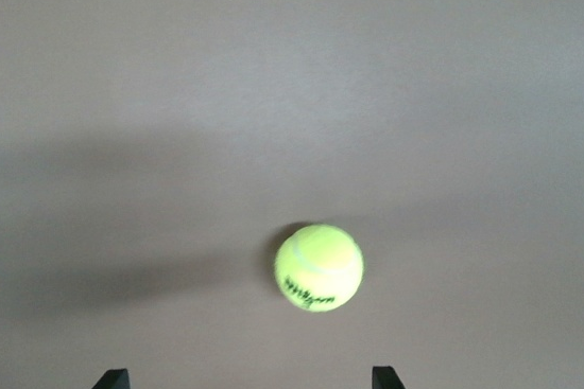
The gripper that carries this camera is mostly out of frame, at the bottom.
Input: What lateral offset do the fingertips have to make up to be aligned with the yellow-green tennis ball?
A. left: 0.04 m B. right: 0.04 m
Output: B
